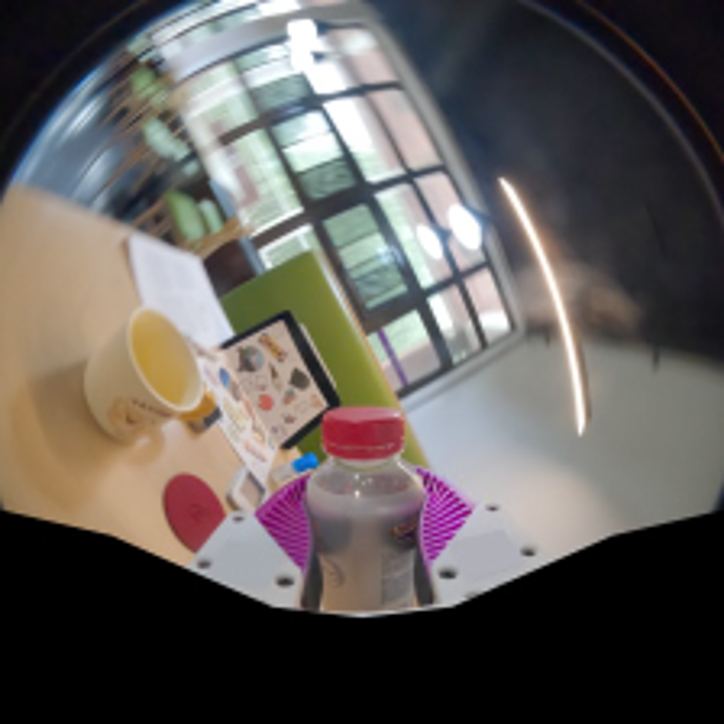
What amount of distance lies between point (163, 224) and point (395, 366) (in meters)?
2.56

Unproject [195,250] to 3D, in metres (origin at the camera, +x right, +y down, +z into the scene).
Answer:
(-1.027, -0.671, 1.403)

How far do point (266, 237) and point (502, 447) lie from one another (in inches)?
105.97

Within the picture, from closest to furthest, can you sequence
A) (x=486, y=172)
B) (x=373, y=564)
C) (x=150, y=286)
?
(x=373, y=564) < (x=150, y=286) < (x=486, y=172)

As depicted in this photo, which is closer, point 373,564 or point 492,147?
point 373,564

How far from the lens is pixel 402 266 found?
9.105 ft

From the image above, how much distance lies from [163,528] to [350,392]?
3.149 feet

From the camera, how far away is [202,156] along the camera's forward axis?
1.09 m

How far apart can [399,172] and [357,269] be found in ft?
3.92

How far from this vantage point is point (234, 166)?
7.060ft

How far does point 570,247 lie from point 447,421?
1954 millimetres

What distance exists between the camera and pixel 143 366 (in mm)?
194

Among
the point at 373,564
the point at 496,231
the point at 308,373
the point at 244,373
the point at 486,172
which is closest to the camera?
the point at 373,564

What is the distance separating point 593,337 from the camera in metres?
1.89

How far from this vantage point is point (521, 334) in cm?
299.1

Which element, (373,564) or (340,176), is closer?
(373,564)

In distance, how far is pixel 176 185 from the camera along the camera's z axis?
1.65 meters

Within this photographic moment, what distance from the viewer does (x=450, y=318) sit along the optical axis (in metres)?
2.99

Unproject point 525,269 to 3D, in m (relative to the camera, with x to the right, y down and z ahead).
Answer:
(1.794, -1.007, 2.652)

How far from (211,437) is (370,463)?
0.963 feet

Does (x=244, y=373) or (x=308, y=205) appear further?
(x=308, y=205)

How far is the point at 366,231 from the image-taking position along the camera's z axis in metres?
2.62

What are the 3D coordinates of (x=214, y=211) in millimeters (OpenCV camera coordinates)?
(-1298, -1296, 1954)
